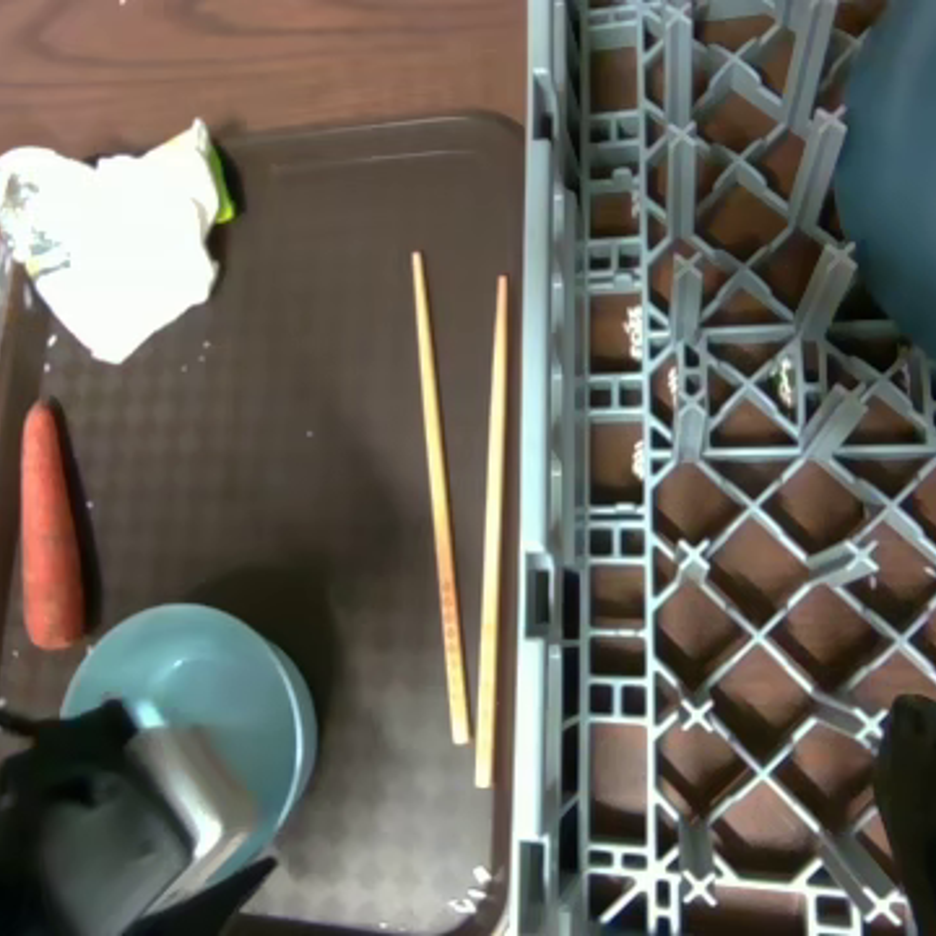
left or right for the carrot
A: left
B: right
A
How far past the fingertips, in the pointing direction, is the carrot?
A: 608 mm
B: 134 mm
C: 285 mm
D: 63 mm
C
